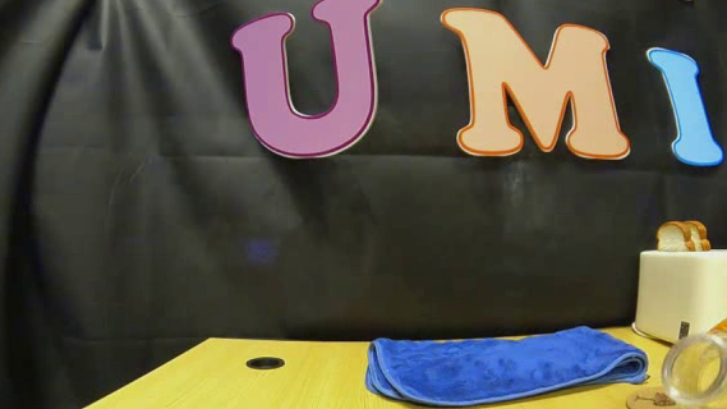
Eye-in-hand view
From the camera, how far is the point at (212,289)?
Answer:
66.6 cm.
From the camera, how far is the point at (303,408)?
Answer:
37.0 cm.
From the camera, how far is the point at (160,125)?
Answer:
65.6 cm.
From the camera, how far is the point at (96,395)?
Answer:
47.8 cm.
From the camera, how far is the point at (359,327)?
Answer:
67.4 cm.
